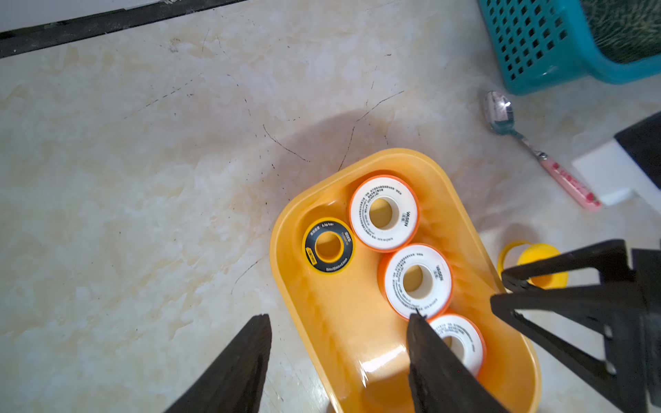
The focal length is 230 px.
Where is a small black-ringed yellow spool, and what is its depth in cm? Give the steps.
Location: (329, 237)
Edge pixels: (302, 245), (353, 245)
Size in the image = 353 - 302 = 51 px
Physical size: about 5.0 cm
Distance from the camera = focal length * physical size / size in the image = 230 * 5.0 / 51 = 22.5 cm
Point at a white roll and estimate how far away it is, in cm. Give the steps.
Location: (386, 188)
Edge pixels: (365, 181), (402, 245)
Size in the image = sqrt((402 - 365)^2 + (245 - 181)^2) = 74 px
Physical size: about 6.9 cm
Distance from the camera = focal length * physical size / size in the image = 230 * 6.9 / 74 = 21.4 cm
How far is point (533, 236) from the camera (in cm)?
25.5
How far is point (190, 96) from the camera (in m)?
0.245
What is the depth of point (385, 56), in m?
0.258
